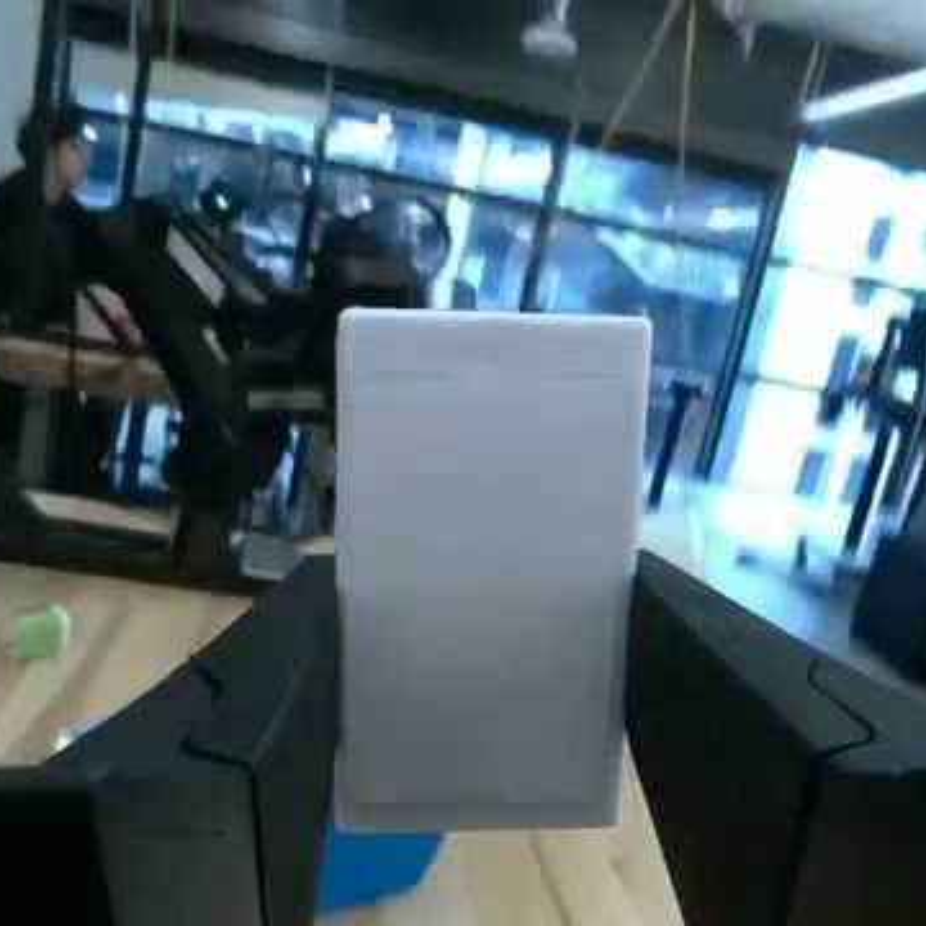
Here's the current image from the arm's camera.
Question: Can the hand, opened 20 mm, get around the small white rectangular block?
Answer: no

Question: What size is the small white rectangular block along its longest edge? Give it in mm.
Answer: 63

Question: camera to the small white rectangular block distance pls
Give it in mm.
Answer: 98

